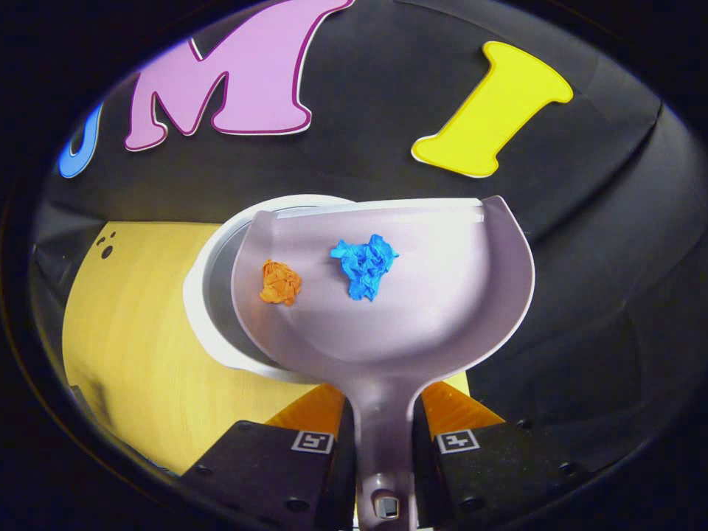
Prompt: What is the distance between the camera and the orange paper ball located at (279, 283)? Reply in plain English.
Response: The orange paper ball located at (279, 283) is at a depth of 17.0 centimetres.

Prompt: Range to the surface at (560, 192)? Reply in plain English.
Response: The surface at (560, 192) sits 29.3 centimetres from the camera.

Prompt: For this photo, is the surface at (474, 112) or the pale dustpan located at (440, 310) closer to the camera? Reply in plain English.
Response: Depth-wise, of the surface at (474, 112) and the pale dustpan located at (440, 310), the nearer is the pale dustpan located at (440, 310).

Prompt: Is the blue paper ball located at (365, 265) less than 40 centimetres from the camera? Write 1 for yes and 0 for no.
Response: 1

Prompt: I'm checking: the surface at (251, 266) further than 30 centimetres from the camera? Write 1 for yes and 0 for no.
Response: 0

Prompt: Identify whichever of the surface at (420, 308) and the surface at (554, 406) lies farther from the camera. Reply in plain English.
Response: Out of the surface at (420, 308) and the surface at (554, 406), the one further from the camera is the surface at (554, 406).

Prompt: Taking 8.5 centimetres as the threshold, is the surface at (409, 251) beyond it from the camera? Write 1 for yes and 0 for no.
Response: 1

